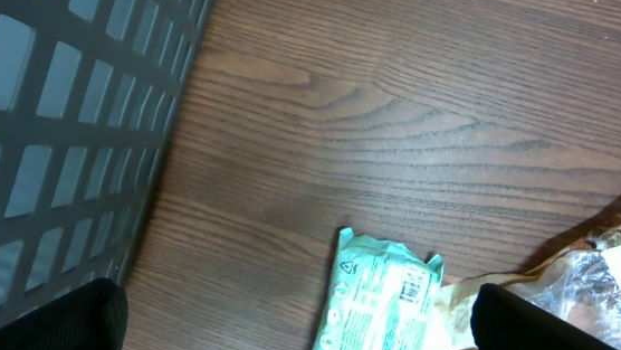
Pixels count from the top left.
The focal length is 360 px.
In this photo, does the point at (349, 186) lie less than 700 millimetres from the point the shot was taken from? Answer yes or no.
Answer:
Yes.
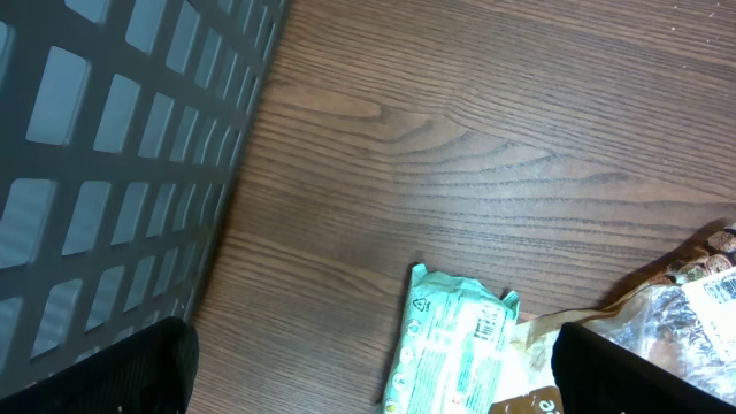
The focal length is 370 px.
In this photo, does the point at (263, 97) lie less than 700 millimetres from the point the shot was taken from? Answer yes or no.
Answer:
Yes.
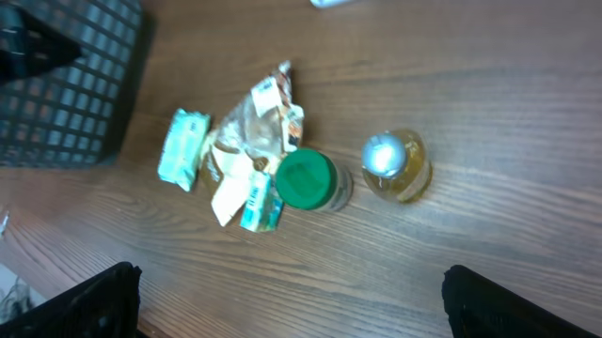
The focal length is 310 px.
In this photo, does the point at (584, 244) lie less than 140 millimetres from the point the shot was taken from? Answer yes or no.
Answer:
No.
